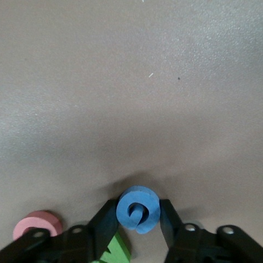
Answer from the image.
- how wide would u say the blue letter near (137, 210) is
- Approximately 30 mm.
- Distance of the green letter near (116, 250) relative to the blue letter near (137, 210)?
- Approximately 37 mm.
